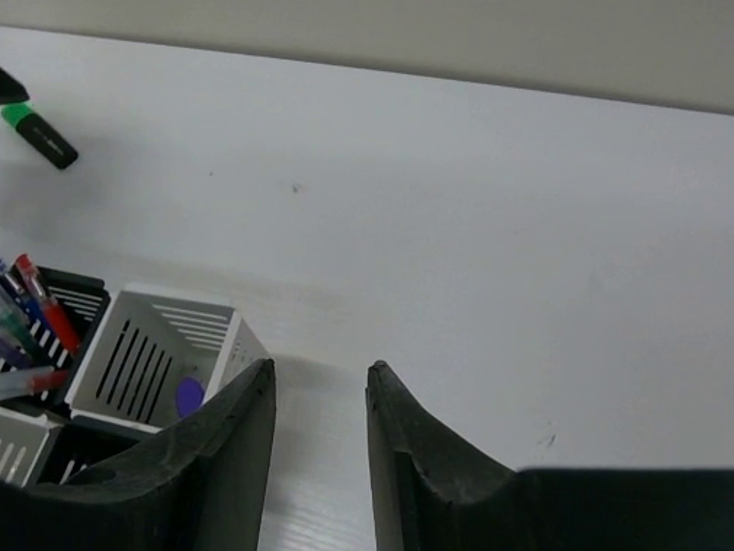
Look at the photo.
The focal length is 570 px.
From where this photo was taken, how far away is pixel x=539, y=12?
44.7 cm
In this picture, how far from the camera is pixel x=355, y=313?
42.5 cm
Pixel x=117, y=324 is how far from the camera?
33.0 cm
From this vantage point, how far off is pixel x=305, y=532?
35.4 cm
